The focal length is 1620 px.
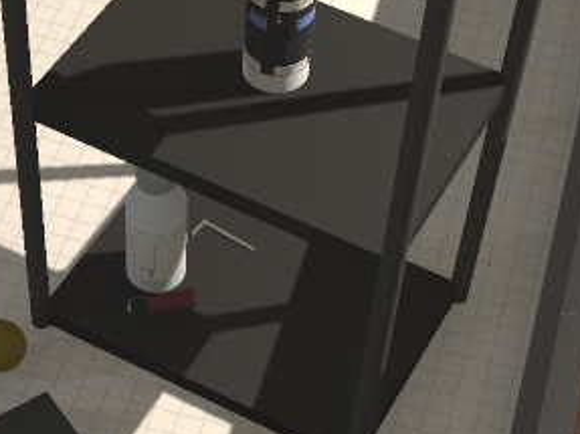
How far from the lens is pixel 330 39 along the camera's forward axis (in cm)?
111.9

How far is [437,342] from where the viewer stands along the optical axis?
1257 mm

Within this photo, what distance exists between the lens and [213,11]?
1.130m

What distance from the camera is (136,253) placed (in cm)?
122.1
